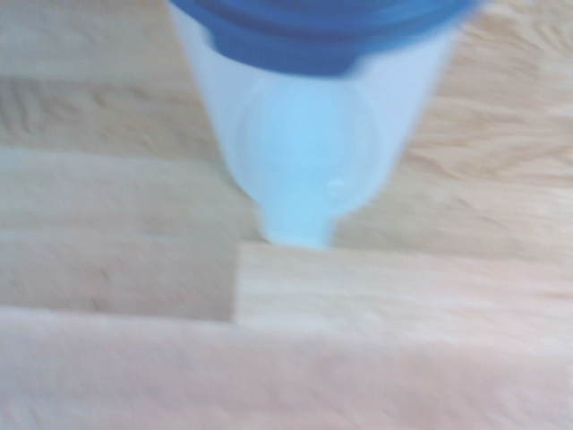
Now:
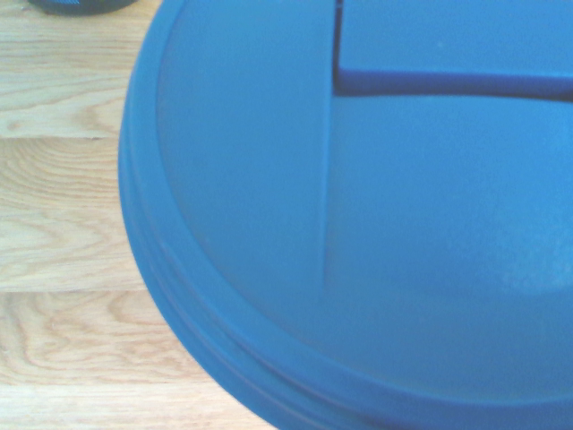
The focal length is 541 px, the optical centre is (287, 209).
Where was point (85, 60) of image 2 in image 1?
out of view
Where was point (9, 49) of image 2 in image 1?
out of view
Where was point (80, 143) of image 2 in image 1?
out of view
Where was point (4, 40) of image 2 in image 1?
out of view
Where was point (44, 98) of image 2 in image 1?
out of view
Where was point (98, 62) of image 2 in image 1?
out of view
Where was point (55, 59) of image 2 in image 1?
out of view
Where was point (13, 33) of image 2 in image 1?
out of view
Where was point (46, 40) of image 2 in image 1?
out of view
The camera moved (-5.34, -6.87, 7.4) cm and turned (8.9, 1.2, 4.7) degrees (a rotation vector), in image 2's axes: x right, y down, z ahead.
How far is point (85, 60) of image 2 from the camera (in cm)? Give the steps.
Match in image 1: out of view, so can't triangulate
Depth by eye ≈ 40.3 cm
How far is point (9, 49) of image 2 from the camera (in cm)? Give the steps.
Match in image 1: out of view, so can't triangulate
Depth by eye ≈ 40.7 cm
